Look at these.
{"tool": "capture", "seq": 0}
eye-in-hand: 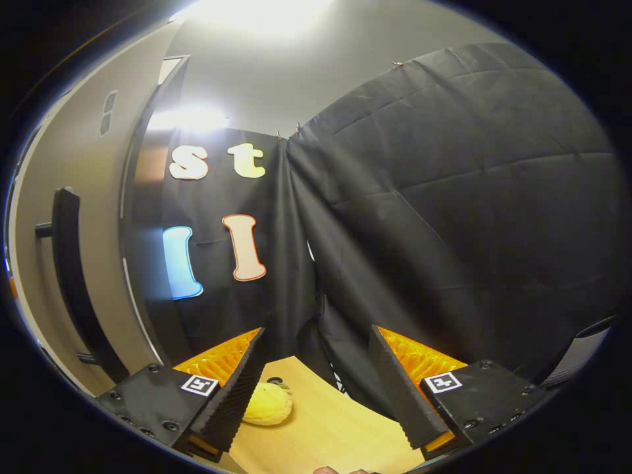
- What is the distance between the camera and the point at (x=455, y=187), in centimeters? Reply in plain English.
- About 45.7 centimeters from the camera.
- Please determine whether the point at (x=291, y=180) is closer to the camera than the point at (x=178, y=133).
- No.
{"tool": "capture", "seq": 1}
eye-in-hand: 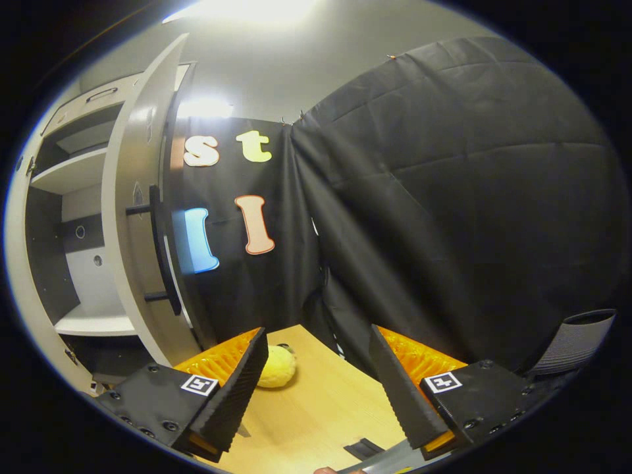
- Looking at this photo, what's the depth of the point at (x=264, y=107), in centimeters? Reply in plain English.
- Looks like 133.2 centimeters.
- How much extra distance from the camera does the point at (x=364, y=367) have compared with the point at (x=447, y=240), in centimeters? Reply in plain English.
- 30.8 centimeters.
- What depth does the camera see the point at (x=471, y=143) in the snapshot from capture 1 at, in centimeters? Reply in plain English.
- Looks like 41.4 centimeters.
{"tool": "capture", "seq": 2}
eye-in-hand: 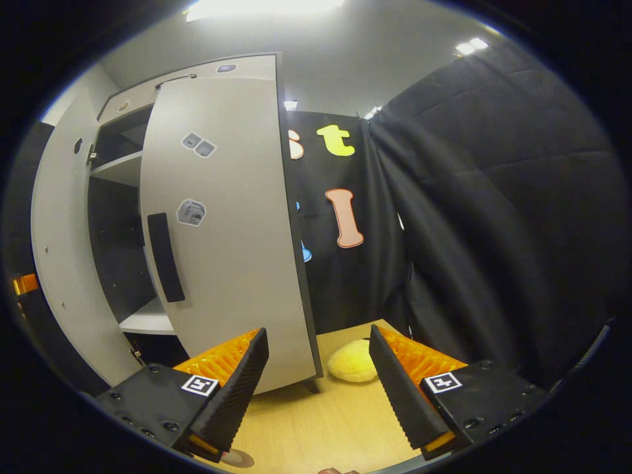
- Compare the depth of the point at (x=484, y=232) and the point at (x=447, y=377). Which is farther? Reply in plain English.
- The point at (x=484, y=232), by depth.
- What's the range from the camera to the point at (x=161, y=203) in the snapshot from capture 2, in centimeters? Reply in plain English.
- Its depth is about 25.3 centimeters.
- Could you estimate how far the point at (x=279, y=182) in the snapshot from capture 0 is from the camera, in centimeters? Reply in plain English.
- Roughly 103.1 centimeters from the viewpoint.
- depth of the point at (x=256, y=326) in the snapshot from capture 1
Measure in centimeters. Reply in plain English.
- 84.6 centimeters from the camera.
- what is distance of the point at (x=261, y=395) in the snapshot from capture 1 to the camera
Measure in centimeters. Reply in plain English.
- Roughly 42.6 centimeters.
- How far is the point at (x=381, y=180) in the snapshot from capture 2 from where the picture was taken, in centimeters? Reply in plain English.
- Its depth is about 103.7 centimeters.
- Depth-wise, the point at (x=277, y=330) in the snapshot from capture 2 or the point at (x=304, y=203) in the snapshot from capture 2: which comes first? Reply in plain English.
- That would be the point at (x=277, y=330) in the snapshot from capture 2.
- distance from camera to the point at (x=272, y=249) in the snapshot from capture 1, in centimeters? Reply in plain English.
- 94.3 centimeters or so.
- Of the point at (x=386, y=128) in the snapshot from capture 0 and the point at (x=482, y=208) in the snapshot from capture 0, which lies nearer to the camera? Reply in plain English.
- The point at (x=482, y=208) in the snapshot from capture 0 is closest.
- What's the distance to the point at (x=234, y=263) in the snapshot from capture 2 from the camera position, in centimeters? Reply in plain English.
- About 31.5 centimeters.
